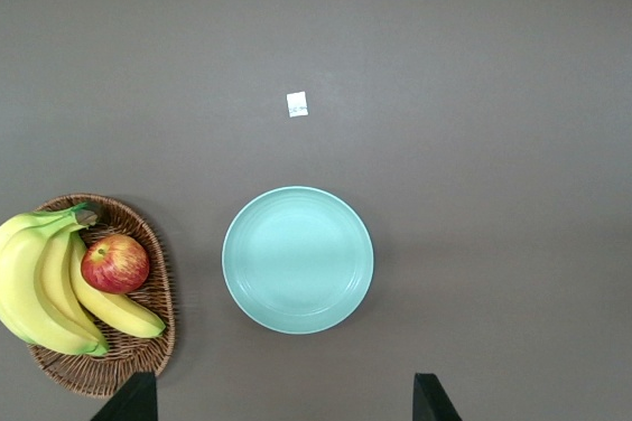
> Should the TCP slide left or right to align with the red-yellow apple at (114, 264)? Answer in a sentence.
That's left.
> What's the fingertip-to-target distance if the target is the mint-green plate at (296, 244), in centimetres? Tell me briefly.
Around 42.2cm, I'd say.
> Still short of the red-yellow apple at (114, 264) after the jaws advance 63cm straight ahead? Return a boolean.
False
